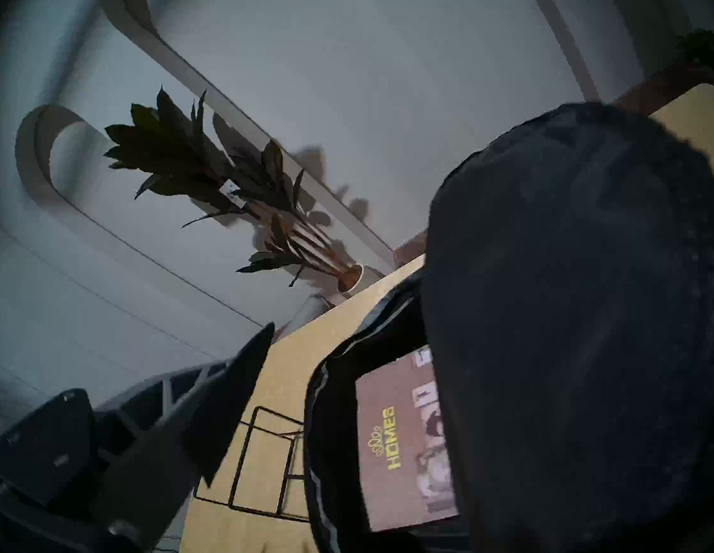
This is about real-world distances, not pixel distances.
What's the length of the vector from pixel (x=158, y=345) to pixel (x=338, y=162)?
6.3 feet
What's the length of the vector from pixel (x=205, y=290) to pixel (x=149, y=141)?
4.6 feet
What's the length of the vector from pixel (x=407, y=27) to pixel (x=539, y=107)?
2.2 feet
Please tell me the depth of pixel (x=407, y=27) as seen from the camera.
3.5 feet
